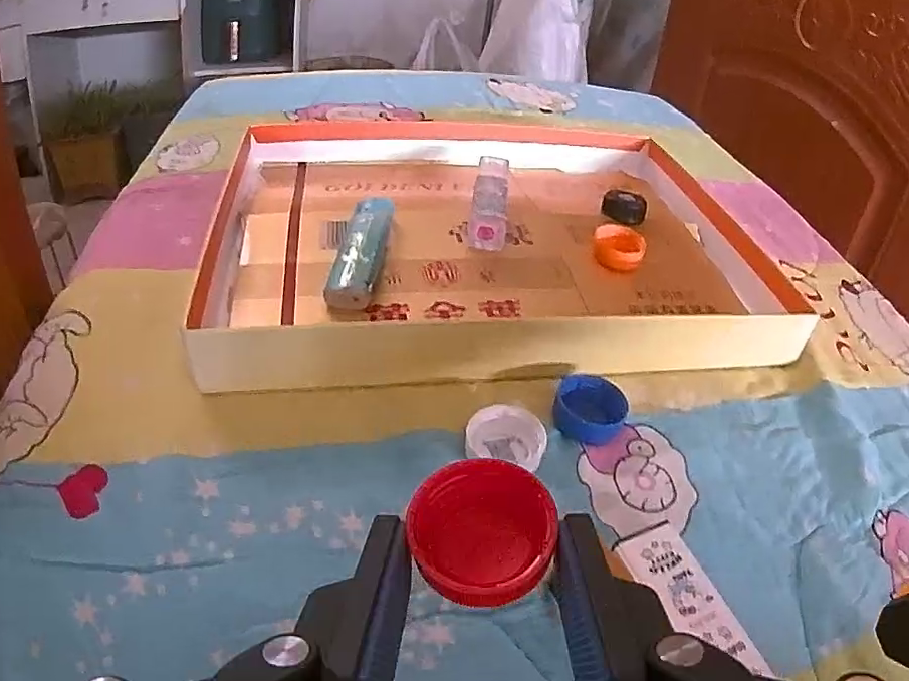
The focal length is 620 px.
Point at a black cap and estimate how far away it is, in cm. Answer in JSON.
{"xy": [628, 208], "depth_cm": 37.7}
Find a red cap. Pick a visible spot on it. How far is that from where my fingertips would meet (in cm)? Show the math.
Where the fingertips would meet: pixel (484, 534), depth ≈ 13.1 cm
Red cap: pixel (482, 521), depth ≈ 12.4 cm
Ahead = object depth - fingertip depth = 12.4 - 13.1 = -0.7 cm
Right of the fingertips ≈ 0.0 cm
Down from the fingertips ≈ -0.5 cm
Distance = √(ahead² + right² + down²) = √((-0.7)² + 0.0² + (-0.5)²) = 0.9 cm
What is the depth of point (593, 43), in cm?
158.5
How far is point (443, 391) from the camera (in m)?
0.258
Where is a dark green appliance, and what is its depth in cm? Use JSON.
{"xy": [242, 22], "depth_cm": 144.0}
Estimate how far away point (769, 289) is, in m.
0.321
